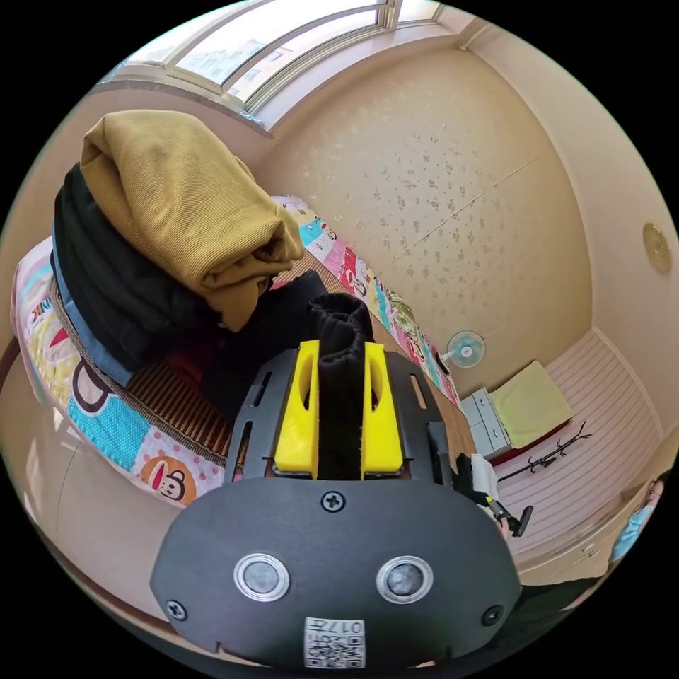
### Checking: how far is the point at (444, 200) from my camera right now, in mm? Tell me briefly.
The z-distance from the camera to the point at (444, 200) is 1456 mm.

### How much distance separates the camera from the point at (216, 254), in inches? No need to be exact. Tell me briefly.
Looking through the camera, the point at (216, 254) is about 5 in away.

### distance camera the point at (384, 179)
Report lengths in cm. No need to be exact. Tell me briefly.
The point at (384, 179) appears at a camera distance of 142 cm.

